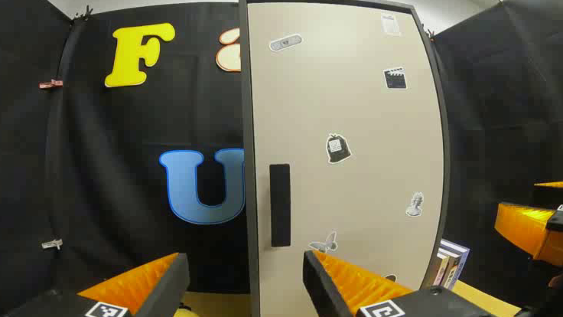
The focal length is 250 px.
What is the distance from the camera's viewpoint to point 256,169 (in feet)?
1.187

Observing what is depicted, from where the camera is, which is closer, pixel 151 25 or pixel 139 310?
pixel 139 310

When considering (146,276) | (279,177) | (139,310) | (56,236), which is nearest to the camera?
(139,310)

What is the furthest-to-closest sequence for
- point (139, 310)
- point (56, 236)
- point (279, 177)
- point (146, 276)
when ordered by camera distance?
point (56, 236)
point (279, 177)
point (146, 276)
point (139, 310)

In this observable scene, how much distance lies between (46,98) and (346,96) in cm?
98.2

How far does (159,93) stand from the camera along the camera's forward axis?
0.741 m

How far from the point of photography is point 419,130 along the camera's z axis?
37.9 cm

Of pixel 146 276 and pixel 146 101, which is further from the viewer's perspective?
pixel 146 101

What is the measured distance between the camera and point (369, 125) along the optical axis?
0.370m

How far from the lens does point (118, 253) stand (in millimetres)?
713

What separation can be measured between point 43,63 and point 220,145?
0.791 m

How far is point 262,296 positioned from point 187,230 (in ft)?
1.617

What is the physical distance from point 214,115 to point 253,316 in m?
0.678

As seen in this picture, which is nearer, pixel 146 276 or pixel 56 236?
pixel 146 276

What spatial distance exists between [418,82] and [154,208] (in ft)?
2.808

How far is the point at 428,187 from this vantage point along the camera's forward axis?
1.263ft

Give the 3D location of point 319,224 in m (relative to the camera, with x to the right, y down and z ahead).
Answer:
(0.061, 0.117, 0.366)

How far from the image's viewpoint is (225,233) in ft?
2.617

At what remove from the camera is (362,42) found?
1.220ft

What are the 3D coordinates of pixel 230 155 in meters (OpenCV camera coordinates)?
(-0.167, -0.009, 0.792)

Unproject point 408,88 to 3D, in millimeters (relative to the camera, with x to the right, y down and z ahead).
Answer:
(231, -132, 377)

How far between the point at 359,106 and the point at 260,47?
195 mm

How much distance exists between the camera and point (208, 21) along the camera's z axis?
0.780 meters
